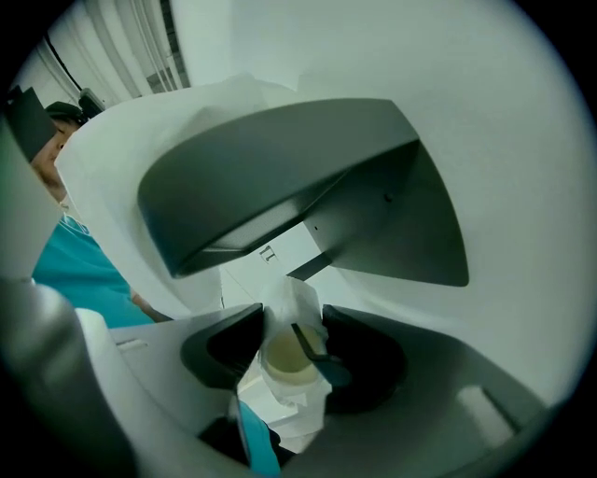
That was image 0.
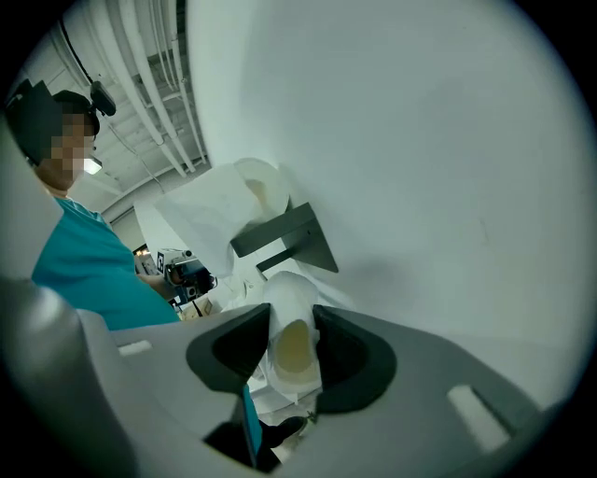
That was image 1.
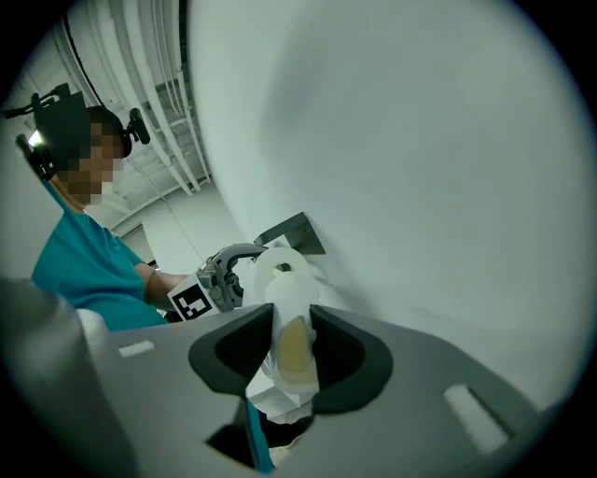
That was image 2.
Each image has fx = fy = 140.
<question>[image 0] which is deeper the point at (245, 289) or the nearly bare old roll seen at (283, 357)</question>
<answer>The point at (245, 289) sits farther back.</answer>
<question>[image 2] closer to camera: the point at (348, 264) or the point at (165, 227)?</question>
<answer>The point at (348, 264) is nearer the lens.</answer>
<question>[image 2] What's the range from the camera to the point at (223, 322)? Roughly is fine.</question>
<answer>Estimated at 0.07 metres.</answer>
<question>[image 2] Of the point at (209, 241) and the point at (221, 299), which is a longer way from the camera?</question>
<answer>The point at (209, 241) sits farther back.</answer>
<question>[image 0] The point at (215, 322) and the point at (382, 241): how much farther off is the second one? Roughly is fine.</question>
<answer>Just about 0.04 metres.</answer>
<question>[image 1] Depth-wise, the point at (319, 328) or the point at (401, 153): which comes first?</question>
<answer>The point at (401, 153) is nearer.</answer>
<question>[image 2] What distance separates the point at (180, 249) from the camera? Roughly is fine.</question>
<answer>Somewhere near 1.92 metres.</answer>
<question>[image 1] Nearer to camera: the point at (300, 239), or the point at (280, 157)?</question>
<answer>The point at (280, 157), it seems.</answer>
